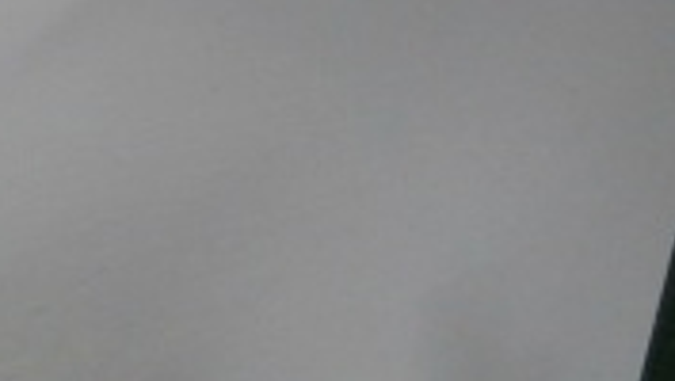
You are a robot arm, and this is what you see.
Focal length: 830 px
The spot at pixel (89, 146) or the spot at pixel (558, 9), farther from camera?
spot at pixel (558, 9)

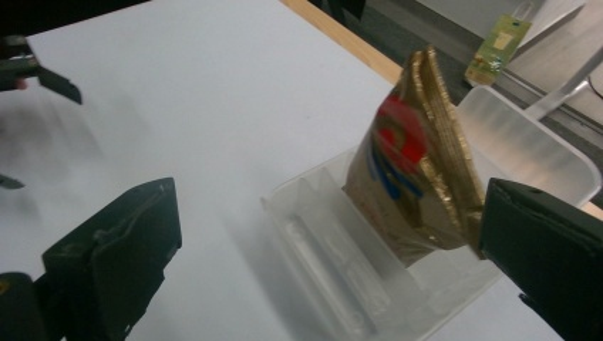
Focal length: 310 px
The spot at pixel (162, 14) or the spot at pixel (206, 267), farther from camera?
spot at pixel (162, 14)

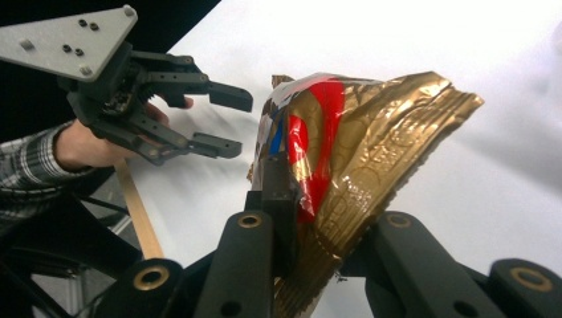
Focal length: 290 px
The spot at pixel (406, 25) or the spot at pixel (430, 175), farther from camera?
spot at pixel (406, 25)

